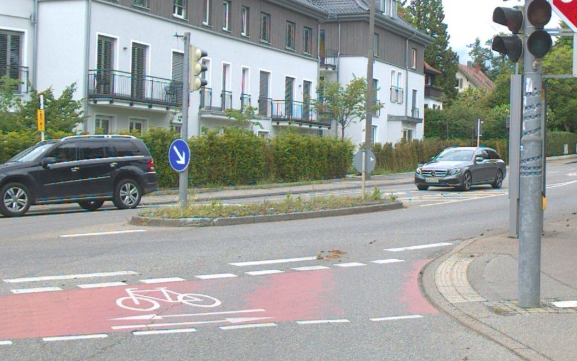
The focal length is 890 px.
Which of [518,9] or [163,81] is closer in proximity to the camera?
[518,9]

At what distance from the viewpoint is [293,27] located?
5144 cm

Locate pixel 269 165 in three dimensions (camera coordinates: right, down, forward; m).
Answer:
(-0.72, -0.58, 35.58)

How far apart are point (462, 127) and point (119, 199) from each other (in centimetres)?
4425

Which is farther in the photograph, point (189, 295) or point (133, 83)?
point (133, 83)

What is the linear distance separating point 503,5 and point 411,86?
58.5 meters

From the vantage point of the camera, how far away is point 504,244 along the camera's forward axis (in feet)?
45.1

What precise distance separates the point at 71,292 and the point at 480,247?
642cm

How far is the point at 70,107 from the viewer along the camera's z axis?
111 ft

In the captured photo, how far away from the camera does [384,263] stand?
12.0 m

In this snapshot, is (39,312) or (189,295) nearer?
(39,312)

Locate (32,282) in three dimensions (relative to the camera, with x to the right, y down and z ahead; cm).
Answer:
(-280, 106, 1022)

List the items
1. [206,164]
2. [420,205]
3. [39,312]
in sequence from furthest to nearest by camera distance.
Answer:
1. [206,164]
2. [420,205]
3. [39,312]

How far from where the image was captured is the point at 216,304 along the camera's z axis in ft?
29.4

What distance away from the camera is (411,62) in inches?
2632

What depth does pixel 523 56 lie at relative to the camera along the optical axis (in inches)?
341

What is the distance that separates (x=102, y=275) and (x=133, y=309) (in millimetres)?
2252

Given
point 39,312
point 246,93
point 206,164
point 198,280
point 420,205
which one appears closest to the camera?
point 39,312

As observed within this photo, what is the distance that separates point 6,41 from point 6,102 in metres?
3.68

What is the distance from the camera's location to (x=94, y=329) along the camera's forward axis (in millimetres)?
7661

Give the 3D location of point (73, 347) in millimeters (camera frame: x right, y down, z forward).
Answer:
(-1601, 1193, 6984)

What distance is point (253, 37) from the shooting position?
47191 millimetres

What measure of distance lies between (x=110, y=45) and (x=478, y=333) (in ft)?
104
